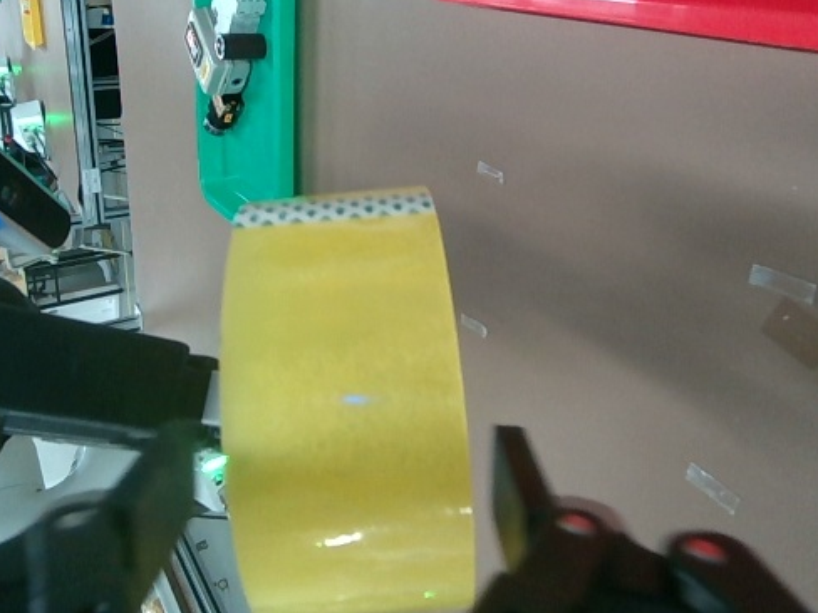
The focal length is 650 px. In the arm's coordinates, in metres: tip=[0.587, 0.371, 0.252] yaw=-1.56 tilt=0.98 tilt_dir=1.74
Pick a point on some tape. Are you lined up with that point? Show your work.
Tape: pixel (342, 382)
Going straight down, the gripper lands at: (811, 259)
Gap right in the picture ~ 0.011 m (as if seen from straight overhead; perspective puts the point's pixel left of the landing spot)
Gap up in the picture ~ 0.027 m (as if seen from straight overhead; perspective puts the point's pixel below the landing spot)
Picture right, in the arm's axes = (cos(yaw), sin(yaw)) = (cos(-1.56), sin(-1.56)) = (0.011, -1.000)
Picture up, in the arm's axes = (-sin(yaw), cos(yaw)) = (1.000, 0.011)
Move = gap right * picture right + gap up * picture up = 0.011 * (0.011, -1.000) + 0.027 * (1.000, 0.011) = (0.027, -0.011) m
New position = tip + move = (0.587, 0.371) + (0.027, -0.011) = (0.614, 0.360) m
Distance to move = sqrt(0.027**2 + (-0.011)**2) = 0.029 m
Lined up (within 0.02 m)? 0.029 >= 0.02, so no
